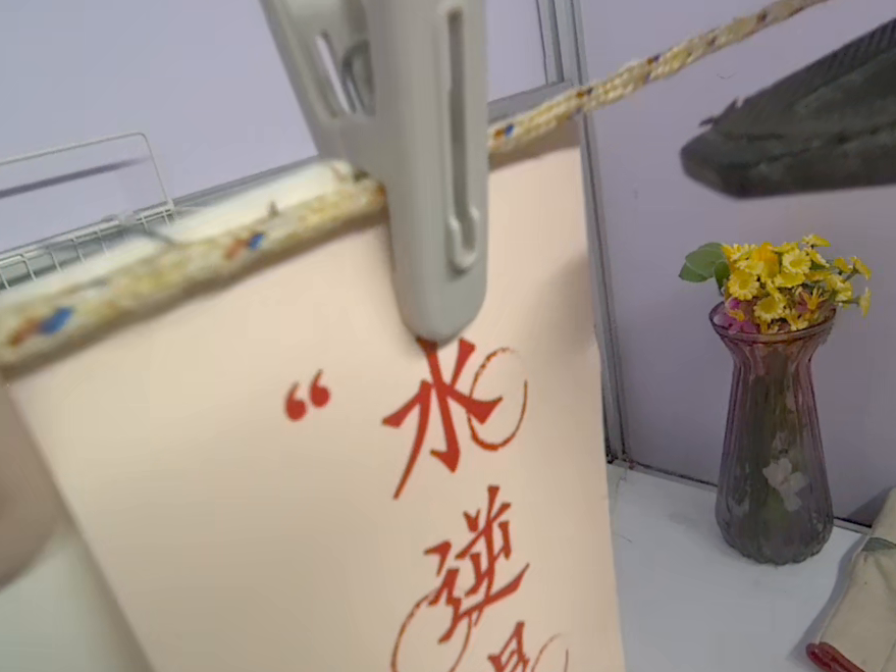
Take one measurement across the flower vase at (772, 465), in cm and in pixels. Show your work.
True size ~ 20.5 cm
Edges: (772, 332), (772, 563)
Apparent size = 563 - 332 = 231 px
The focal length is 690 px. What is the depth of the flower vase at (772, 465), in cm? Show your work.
Distance from the camera = focal length * true size / apparent size = 690 * 20.5 / 231 = 61.2 cm
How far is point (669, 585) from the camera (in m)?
0.62
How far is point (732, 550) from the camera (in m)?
0.65
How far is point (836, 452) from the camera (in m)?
0.69
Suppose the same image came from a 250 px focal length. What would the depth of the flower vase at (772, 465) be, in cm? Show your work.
Distance from the camera = focal length * true size / apparent size = 250 * 20.5 / 231 = 22.2 cm
